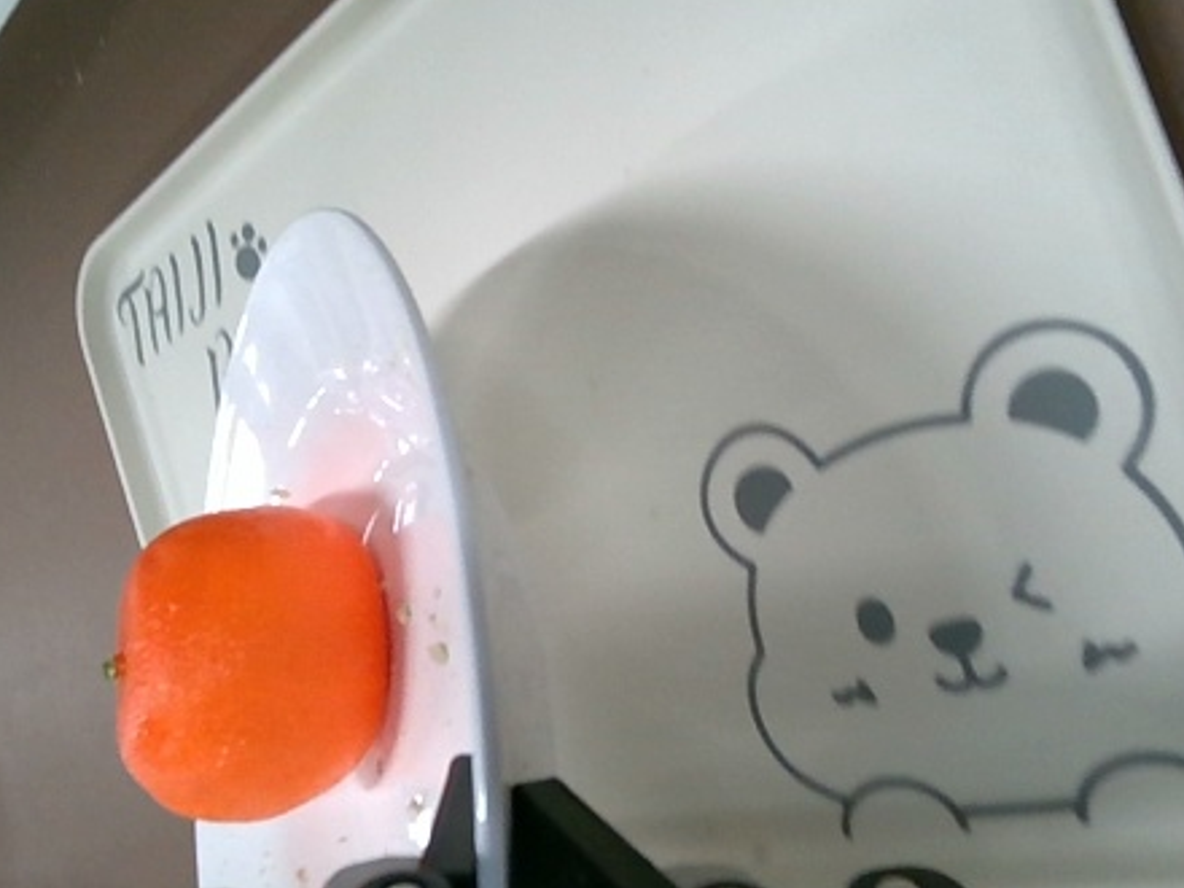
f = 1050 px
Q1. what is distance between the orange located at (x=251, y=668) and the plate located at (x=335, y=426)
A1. ~5.3 cm

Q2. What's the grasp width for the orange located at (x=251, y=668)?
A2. ~5.5 cm

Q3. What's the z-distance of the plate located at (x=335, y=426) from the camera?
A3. ~22.4 cm

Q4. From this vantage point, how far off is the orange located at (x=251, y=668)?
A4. ~20.3 cm

